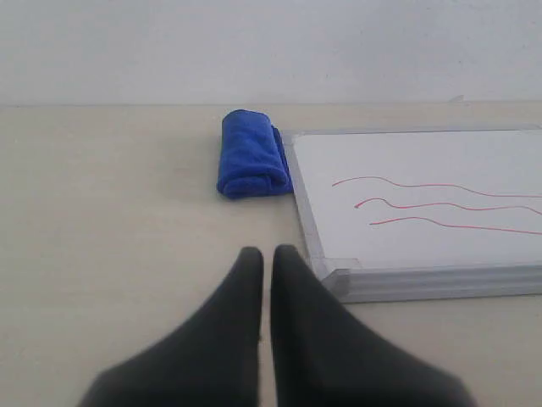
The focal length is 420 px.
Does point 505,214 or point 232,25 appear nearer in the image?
point 505,214

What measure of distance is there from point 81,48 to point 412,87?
20.21 inches

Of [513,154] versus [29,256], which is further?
[513,154]

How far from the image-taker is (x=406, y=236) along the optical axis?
16.00 inches

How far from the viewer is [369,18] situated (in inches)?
24.08

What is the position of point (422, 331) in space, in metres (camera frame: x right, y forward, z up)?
(0.116, 0.320, -0.112)

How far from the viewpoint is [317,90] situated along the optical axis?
67.6 centimetres

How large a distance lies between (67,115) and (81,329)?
41.4cm

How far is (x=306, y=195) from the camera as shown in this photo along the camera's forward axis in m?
0.461

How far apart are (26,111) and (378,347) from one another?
0.712m

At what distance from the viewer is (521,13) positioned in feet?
2.046

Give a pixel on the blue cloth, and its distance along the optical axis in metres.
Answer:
(251, 154), 0.473 metres

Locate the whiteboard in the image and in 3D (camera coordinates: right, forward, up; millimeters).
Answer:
(423,204), at (166, 451, -22)

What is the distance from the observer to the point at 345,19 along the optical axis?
24.05 inches

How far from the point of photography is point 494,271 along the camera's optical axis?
1.210 ft

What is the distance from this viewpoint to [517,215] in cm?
43.6

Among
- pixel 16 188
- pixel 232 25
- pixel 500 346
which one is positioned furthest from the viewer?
pixel 232 25

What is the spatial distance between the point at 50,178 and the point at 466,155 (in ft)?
1.678

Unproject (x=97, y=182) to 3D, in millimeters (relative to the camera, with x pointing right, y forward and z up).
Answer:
(-198, 485, 2)
